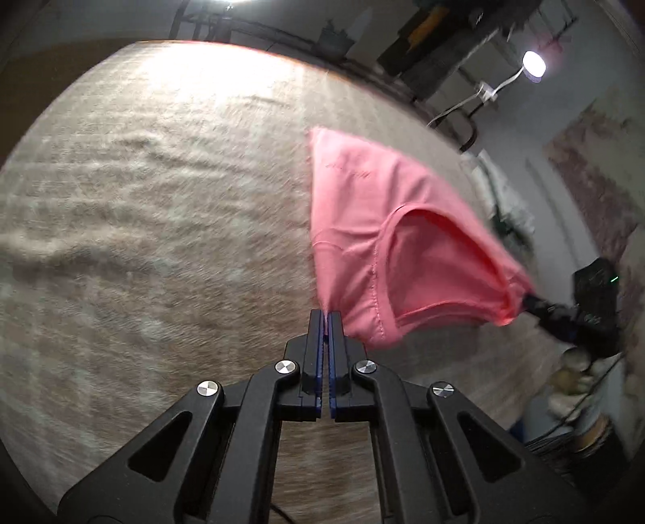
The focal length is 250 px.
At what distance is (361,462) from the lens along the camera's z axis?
13.6 centimetres

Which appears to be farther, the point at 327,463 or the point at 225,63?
the point at 225,63

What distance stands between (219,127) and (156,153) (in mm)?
70

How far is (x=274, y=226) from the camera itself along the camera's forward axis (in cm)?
18.9

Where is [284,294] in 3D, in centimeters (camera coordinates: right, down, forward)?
(-2.6, 2.5, 17.0)

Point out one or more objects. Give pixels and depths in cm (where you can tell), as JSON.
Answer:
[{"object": "small round lamp", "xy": [533, 64]}, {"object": "beige cloth-covered table", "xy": [161, 201], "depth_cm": 15.3}]

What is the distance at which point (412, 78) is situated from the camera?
27.28 inches

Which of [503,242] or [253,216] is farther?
[503,242]

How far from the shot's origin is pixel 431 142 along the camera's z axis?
1.542 feet

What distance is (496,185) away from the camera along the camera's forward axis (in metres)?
0.448

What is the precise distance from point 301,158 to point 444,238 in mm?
161

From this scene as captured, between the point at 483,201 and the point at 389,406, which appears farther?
the point at 483,201

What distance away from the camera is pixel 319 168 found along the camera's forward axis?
22.0 centimetres

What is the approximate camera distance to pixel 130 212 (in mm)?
139

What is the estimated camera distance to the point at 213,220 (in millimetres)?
167

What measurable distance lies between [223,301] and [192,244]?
0.149ft

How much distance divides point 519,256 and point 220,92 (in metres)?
0.711

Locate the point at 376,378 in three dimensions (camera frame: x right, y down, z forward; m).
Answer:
(0.018, 0.040, 0.073)
